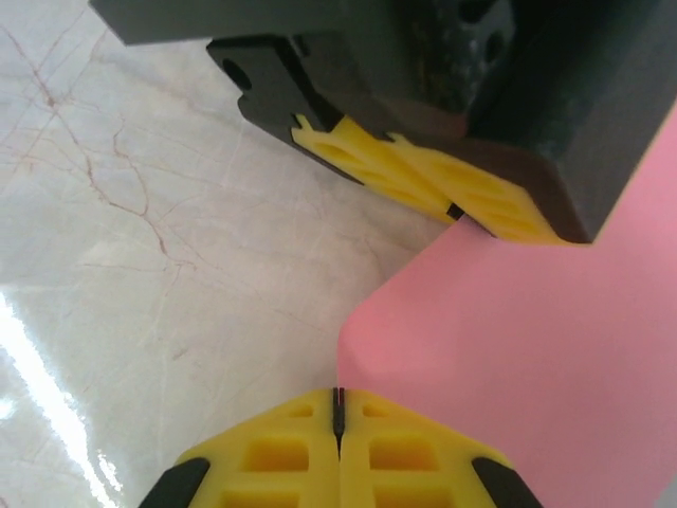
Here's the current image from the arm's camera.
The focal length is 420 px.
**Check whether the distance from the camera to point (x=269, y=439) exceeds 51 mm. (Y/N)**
Y

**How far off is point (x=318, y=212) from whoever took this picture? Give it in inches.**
Approximately 5 in.

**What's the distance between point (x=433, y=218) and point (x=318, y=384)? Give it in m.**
I get 0.06 m.

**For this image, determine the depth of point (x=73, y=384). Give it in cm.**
The depth is 10 cm.

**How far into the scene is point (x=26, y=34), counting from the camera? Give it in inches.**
5 in, roughly.

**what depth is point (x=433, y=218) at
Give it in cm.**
The camera is 12 cm from point (x=433, y=218).

